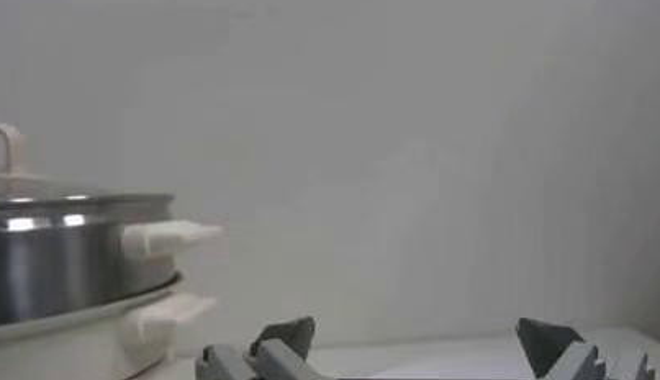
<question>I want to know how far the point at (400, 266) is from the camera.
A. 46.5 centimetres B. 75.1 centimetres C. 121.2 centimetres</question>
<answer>B</answer>
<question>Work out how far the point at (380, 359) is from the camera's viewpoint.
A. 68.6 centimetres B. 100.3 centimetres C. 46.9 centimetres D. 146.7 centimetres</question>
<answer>A</answer>
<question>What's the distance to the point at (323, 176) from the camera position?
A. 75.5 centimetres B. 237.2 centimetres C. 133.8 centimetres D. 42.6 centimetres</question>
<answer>A</answer>
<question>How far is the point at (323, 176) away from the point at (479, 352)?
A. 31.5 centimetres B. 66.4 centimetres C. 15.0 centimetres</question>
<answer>A</answer>
